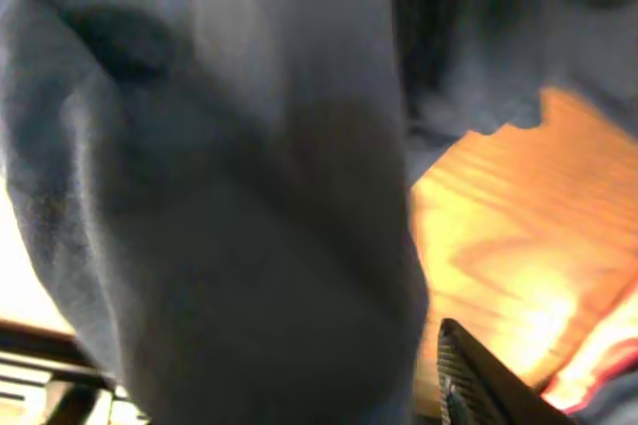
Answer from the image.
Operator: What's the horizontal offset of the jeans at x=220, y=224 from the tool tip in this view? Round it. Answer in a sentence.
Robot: Compared with the fingertips, the jeans at x=220, y=224 sits off to the side by 6 centimetres to the left.
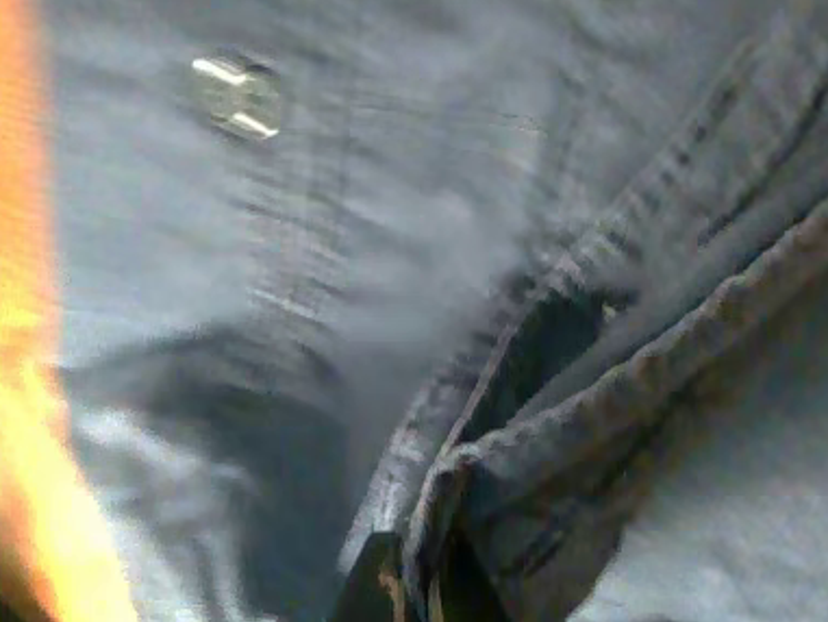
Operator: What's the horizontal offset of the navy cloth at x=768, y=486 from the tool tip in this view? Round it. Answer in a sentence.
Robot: Compared with the fingertips, the navy cloth at x=768, y=486 sits off to the side by 8 centimetres to the right.
